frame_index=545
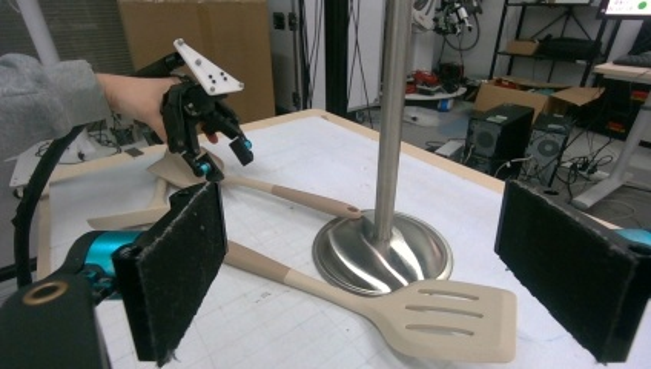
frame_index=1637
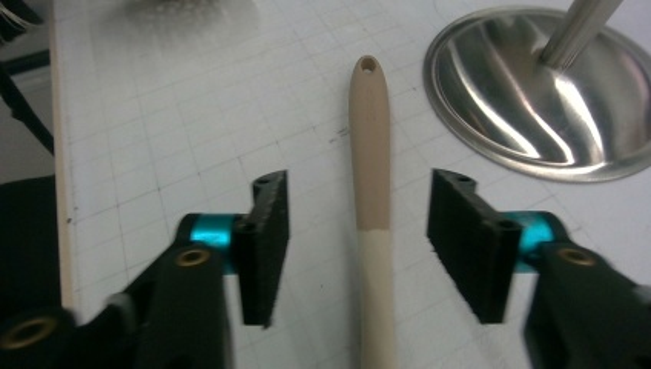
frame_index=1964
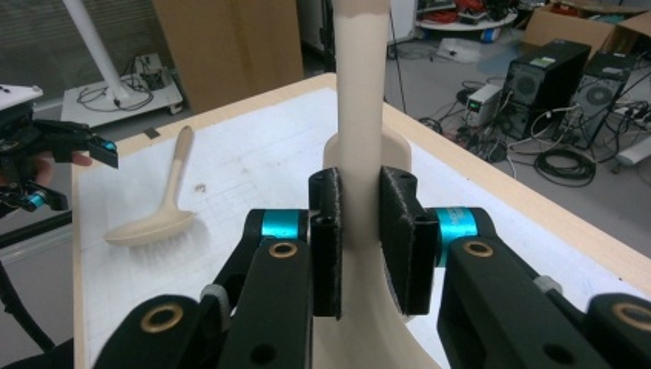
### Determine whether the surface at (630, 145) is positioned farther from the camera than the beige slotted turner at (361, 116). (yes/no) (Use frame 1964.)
Yes

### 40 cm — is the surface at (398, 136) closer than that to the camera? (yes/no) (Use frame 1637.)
Yes

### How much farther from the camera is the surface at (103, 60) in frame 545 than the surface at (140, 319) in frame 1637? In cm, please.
214 cm

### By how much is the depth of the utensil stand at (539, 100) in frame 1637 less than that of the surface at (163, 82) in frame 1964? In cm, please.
194 cm

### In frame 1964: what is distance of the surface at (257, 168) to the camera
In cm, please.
54 cm

